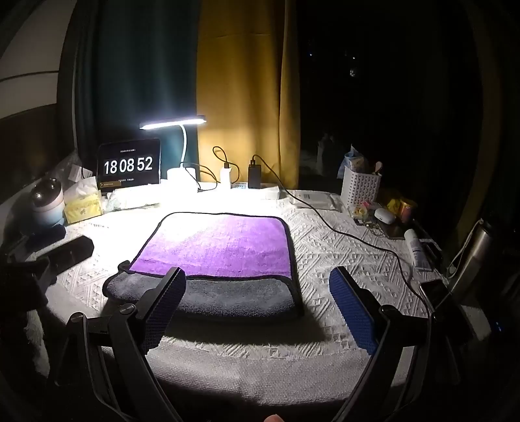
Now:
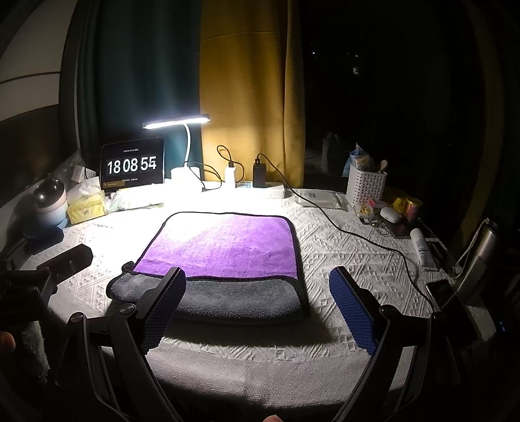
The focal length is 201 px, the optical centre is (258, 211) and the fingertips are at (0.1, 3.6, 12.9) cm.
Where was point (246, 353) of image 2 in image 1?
[240, 351]
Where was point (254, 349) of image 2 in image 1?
[248, 347]
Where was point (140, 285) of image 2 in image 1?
[136, 284]
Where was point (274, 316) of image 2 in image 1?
[268, 315]
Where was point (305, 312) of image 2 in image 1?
[299, 311]
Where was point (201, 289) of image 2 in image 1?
[195, 288]
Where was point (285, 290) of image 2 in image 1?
[279, 289]
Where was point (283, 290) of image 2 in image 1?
[277, 289]
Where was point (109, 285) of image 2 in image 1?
[105, 284]
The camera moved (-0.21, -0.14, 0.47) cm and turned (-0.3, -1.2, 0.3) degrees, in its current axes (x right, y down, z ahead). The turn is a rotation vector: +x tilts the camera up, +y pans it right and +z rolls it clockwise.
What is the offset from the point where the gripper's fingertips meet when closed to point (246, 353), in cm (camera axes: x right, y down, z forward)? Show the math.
Match in image 1: (240, 351)
Lens distortion: too large to triangulate
Depth by eye ≈ 19.8 cm
Right of the camera ≈ -1.4 cm
Down from the camera ≈ 17.1 cm
From the fingertips = (right, down, depth) − fingertips = (-1.4, 17.1, 19.8) − (0.1, 3.6, 12.9) = (-1.5, 13.5, 6.9) cm
If I closed now, would that point be between the fingertips? no
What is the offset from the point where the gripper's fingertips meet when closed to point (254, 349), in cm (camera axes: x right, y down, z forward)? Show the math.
Match in image 1: (248, 347)
Lens distortion: too large to triangulate
Depth by eye ≈ 20.3 cm
Right of the camera ≈ -0.4 cm
Down from the camera ≈ 16.8 cm
From the fingertips = (right, down, depth) − fingertips = (-0.4, 16.8, 20.3) − (0.1, 3.6, 12.9) = (-0.5, 13.2, 7.4) cm
If I closed now, would that point be between the fingertips? no
